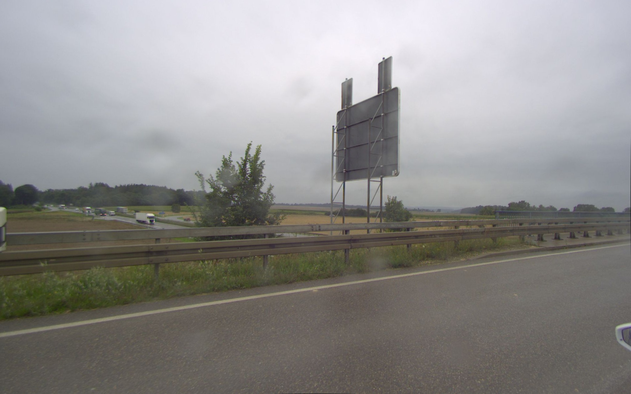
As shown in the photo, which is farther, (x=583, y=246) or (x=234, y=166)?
(x=234, y=166)

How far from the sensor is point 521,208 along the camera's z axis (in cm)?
1331

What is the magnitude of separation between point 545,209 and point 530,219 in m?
3.45

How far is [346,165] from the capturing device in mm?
10806

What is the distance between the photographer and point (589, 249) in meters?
10.2

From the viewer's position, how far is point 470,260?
7992 mm

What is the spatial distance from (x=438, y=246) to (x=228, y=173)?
31.3ft

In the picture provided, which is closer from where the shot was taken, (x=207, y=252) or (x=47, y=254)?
(x=47, y=254)

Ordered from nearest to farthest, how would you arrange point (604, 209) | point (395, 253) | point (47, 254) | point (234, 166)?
point (47, 254), point (395, 253), point (234, 166), point (604, 209)

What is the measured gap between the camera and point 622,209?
19.5m

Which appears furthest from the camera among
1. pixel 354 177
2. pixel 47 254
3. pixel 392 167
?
pixel 354 177

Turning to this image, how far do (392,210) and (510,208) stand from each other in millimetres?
6276

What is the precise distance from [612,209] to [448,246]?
15966 millimetres

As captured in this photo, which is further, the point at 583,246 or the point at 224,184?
the point at 224,184

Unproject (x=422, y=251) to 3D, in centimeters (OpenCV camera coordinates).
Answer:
(275, 131, 854)

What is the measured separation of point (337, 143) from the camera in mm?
11280

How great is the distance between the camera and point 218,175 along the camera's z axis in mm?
14589

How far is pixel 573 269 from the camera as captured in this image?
7159 millimetres

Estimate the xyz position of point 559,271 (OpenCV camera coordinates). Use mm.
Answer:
(5138, 1466, 6882)

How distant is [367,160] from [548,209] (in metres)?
10.2

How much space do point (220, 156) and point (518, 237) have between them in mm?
12104

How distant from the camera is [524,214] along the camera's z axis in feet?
44.7

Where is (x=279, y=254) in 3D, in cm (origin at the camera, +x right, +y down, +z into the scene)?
(-82, 115, 701)
